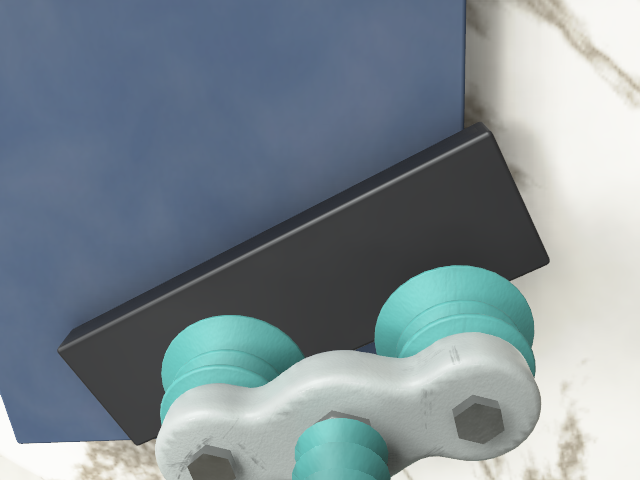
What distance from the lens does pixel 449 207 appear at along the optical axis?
229 millimetres

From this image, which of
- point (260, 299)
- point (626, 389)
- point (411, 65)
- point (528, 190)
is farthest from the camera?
point (626, 389)

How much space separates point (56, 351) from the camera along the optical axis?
0.283 meters

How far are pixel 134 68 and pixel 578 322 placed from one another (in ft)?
0.782

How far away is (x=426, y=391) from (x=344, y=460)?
0.019m

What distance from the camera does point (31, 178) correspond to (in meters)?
0.249

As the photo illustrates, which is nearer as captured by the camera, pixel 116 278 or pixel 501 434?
pixel 501 434

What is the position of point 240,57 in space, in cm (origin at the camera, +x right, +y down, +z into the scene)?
(-3.0, -6.8, 22.7)

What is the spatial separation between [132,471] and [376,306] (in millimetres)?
204

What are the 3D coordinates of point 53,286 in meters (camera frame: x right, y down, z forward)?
(-0.117, 0.020, 0.269)

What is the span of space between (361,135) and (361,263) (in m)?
0.050

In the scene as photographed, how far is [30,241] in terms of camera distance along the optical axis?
0.261m

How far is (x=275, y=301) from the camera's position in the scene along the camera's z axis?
248mm

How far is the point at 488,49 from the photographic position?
0.256m

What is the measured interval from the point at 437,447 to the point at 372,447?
14 mm

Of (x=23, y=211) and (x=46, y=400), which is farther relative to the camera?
(x=46, y=400)

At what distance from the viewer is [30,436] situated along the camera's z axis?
304 millimetres

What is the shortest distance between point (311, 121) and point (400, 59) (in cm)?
4.0

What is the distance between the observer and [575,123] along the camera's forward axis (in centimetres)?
26.7

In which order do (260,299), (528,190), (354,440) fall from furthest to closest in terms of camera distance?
(528,190), (260,299), (354,440)

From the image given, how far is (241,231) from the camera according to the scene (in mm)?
255

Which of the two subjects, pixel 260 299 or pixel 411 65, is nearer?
pixel 411 65

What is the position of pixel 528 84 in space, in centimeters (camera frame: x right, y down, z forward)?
(8.9, -6.6, 26.1)
